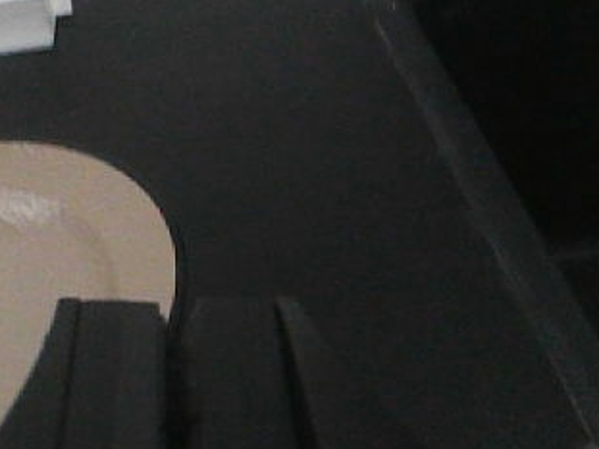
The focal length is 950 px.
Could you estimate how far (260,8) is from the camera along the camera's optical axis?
25.90 inches

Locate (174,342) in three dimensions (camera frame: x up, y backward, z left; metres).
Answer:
(-0.014, -0.111, 0.014)

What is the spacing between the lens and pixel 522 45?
689 mm

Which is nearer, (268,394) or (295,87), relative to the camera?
(268,394)

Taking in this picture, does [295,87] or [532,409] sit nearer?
[532,409]

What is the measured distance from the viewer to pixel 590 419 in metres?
0.396

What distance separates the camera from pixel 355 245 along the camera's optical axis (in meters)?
0.477

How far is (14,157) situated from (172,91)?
0.146 meters

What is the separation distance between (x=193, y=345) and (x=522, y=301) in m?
0.350

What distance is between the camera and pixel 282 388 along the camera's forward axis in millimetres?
104

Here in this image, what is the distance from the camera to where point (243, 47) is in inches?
24.45

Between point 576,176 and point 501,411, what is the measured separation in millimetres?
416

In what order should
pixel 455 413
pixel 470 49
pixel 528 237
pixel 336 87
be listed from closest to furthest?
1. pixel 455 413
2. pixel 528 237
3. pixel 336 87
4. pixel 470 49

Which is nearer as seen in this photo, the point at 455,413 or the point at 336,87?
the point at 455,413

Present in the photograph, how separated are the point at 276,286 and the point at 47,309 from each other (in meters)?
0.108

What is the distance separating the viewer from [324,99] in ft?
1.873

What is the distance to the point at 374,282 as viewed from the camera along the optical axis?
18.07 inches

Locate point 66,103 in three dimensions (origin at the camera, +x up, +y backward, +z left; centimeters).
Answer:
(7.6, -59.0, 14.7)

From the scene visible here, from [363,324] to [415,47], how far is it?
233mm

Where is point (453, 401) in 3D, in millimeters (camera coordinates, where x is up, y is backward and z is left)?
(-70, -407, -61)

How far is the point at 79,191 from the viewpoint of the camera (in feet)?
1.487

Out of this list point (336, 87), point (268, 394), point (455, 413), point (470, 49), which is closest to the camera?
point (268, 394)

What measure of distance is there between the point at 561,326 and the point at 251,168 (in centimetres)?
18.2
